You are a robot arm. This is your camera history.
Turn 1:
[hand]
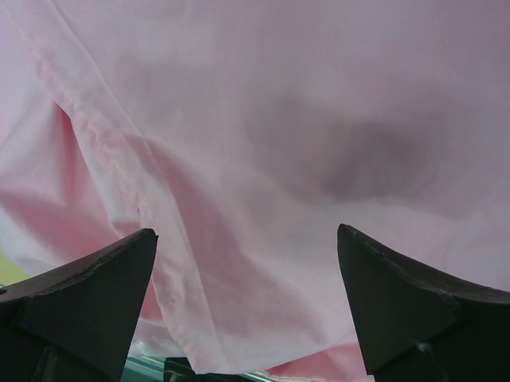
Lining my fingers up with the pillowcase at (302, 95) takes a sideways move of 2.6 centimetres to the right.
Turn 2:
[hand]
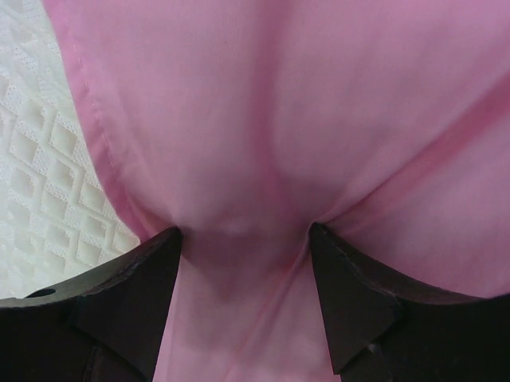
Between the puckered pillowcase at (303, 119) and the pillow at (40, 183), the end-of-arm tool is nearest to the puckered pillowcase.
